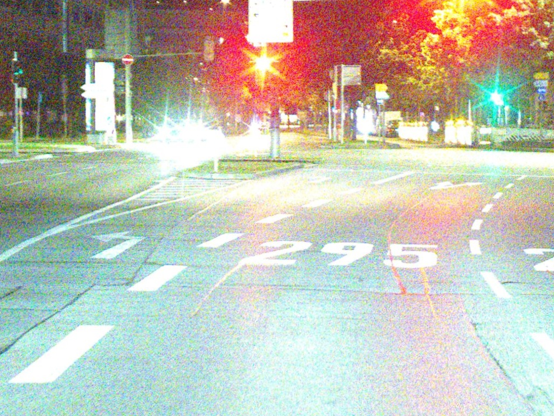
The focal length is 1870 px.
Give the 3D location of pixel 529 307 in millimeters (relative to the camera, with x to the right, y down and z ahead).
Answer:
(2172, 852, 16199)

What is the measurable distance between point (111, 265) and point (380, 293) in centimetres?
341

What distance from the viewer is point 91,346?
504 inches

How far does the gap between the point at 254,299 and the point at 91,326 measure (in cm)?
260

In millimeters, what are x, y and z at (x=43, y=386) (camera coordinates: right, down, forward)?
(-1354, 1025, 10871)

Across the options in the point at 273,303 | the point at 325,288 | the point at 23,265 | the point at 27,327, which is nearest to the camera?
the point at 27,327

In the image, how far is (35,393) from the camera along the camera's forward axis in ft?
34.7

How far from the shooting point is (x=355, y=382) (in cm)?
1135

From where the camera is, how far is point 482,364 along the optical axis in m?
12.4

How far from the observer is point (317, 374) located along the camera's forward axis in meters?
11.7

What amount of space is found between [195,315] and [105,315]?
0.73 metres

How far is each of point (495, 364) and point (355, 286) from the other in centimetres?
555

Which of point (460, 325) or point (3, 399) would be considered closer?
point (3, 399)

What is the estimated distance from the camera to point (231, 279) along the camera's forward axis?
60.6 ft

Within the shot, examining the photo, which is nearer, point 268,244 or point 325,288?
point 325,288

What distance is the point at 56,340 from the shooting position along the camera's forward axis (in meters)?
13.1

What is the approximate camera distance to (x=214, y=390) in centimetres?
1079

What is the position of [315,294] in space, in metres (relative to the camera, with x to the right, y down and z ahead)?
(0.34, 0.77, 16.95)

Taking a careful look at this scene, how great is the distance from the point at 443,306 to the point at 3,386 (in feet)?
20.1

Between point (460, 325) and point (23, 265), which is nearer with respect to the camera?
point (460, 325)

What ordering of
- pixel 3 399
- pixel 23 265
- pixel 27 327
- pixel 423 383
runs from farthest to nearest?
pixel 23 265 > pixel 27 327 > pixel 423 383 > pixel 3 399

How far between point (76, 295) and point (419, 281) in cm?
396

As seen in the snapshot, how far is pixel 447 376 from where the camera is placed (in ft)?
38.6
